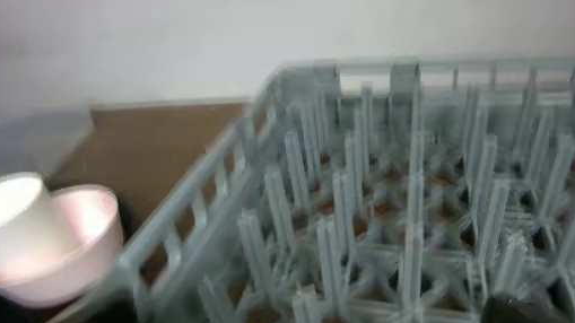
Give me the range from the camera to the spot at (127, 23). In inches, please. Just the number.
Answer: 24.7
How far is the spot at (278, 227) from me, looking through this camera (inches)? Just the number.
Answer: 12.3
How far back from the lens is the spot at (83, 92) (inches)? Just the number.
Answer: 28.4
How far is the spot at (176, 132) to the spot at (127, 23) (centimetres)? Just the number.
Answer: 20.7
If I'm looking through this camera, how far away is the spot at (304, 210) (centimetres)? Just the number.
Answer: 36.2
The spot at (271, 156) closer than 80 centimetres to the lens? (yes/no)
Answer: yes
